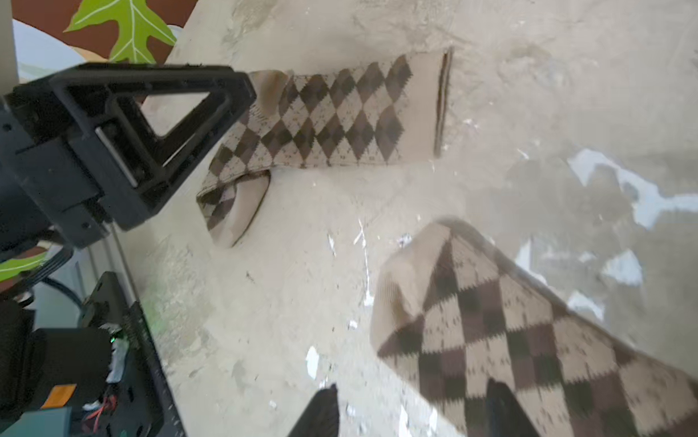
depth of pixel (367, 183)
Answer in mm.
around 264 millimeters
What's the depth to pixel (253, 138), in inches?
around 13.2 inches
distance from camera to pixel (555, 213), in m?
around 0.178 meters
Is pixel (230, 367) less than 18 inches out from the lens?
yep
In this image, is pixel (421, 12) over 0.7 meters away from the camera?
nope
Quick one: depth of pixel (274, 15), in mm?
around 391 millimeters
